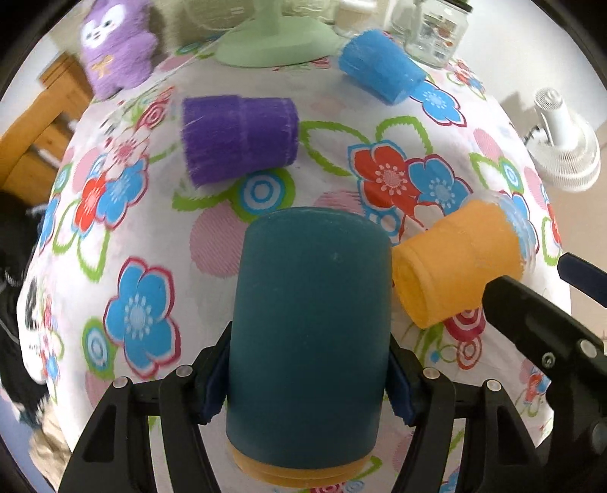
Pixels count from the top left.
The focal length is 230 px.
Input: Which has more distance from the camera: pixel (x=189, y=366) or pixel (x=340, y=71)?
Output: I think pixel (x=340, y=71).
Input: Please compute the straight-line distance between pixel (x=296, y=308) and pixel (x=340, y=71). [metres]
Output: Around 0.272 m.
Input: how far away is pixel (x=272, y=441) from pixel (x=319, y=448)
[metres]
Output: It comes to 0.016 m.
Input: Which one is more distant from the lens: pixel (x=393, y=187) or pixel (x=272, y=441)?
Output: Pixel (x=393, y=187), it's more distant.
Input: So how far away from us is pixel (x=296, y=308) in this picture? [metres]
Output: The camera is 0.072 m from pixel (x=296, y=308).
